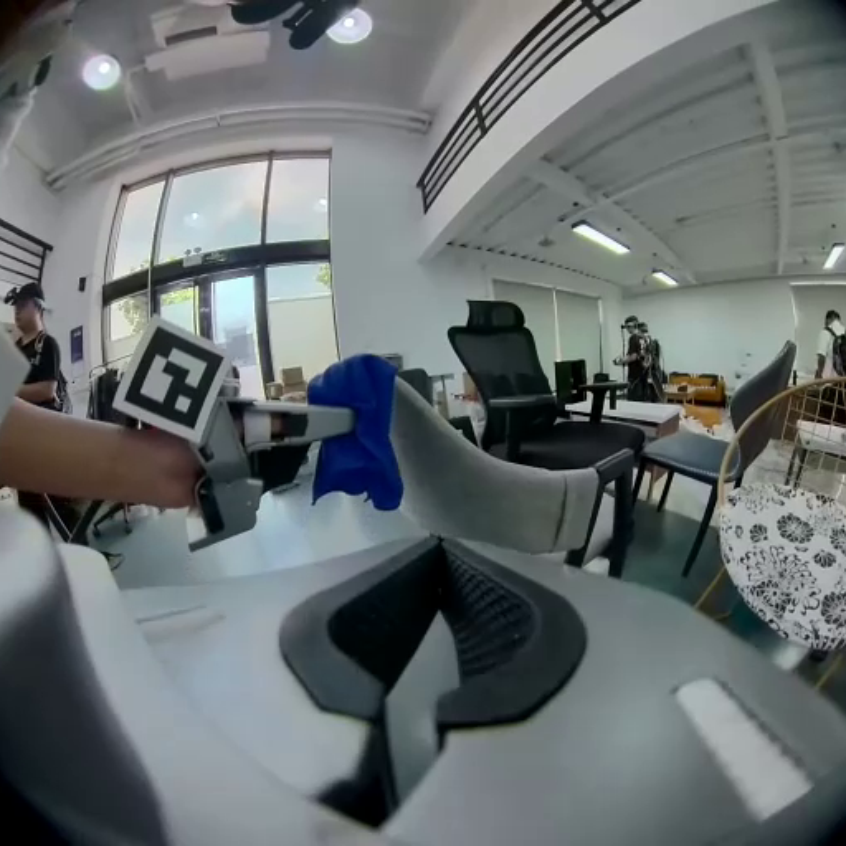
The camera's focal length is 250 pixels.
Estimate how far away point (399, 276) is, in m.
3.022
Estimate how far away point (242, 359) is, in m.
2.670
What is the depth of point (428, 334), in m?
3.330
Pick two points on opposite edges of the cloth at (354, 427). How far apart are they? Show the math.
Physical span ~ 14.6 cm
Edge pixels: (351, 358), (357, 495)
Span in the image = sqrt((357 - 351)**2 + (495 - 358)**2) = 137 px
